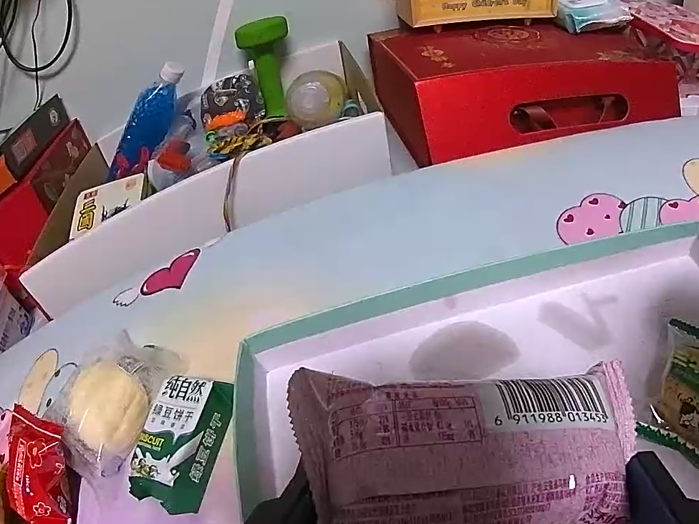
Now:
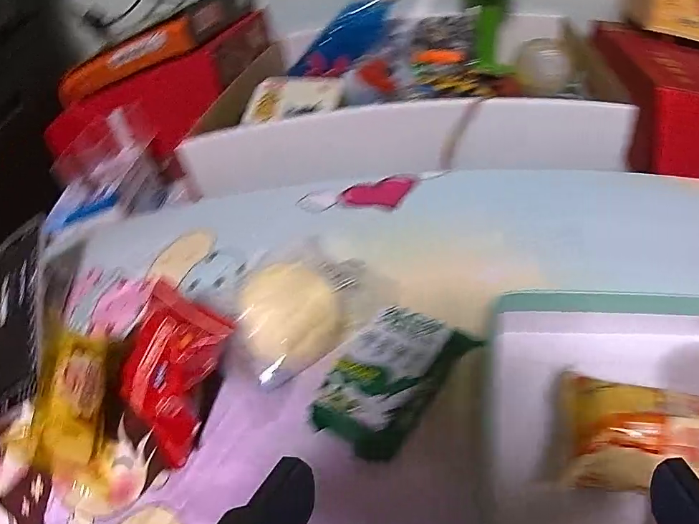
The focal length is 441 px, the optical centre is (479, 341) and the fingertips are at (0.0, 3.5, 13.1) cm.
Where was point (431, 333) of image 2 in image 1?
[198, 391]
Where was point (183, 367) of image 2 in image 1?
[39, 474]
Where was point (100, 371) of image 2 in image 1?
out of view
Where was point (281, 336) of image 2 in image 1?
[100, 426]
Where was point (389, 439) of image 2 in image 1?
[187, 492]
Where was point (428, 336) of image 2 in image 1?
[196, 395]
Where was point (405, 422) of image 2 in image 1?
[196, 474]
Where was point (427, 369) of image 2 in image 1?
[197, 423]
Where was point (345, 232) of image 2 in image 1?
[144, 319]
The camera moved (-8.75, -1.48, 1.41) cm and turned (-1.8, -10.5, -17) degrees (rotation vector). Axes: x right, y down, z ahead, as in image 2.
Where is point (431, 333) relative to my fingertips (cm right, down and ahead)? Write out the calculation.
In image 1: (198, 391)
Lens distortion: too large to triangulate
Depth ≈ 20.6 cm
Right of the camera = (x - centre x) · depth / focal length = (431 - 479) · 20.6 / 441 = -2.2 cm
Down from the camera = (y - centre y) · depth / focal length = (333 - 341) · 20.6 / 441 = -0.4 cm
From the fingertips = (right, down, depth) - fingertips = (-2.2, -0.4, 20.6) - (0.0, 3.5, 13.1) = (-2.2, -3.9, 7.5) cm
Would closing now pinch that exact spot? no
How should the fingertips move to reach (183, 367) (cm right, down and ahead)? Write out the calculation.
In image 1: (39, 474)
Lens distortion: too large to triangulate
Depth ≈ 17.4 cm
Right of the camera ≈ -14.0 cm
Down from the camera ≈ 1.2 cm
From the fingertips = (right, down, depth) - fingertips = (-14.0, 1.2, 17.4) - (0.0, 3.5, 13.1) = (-14.0, -2.3, 4.3) cm
Would closing now pinch that exact spot? no
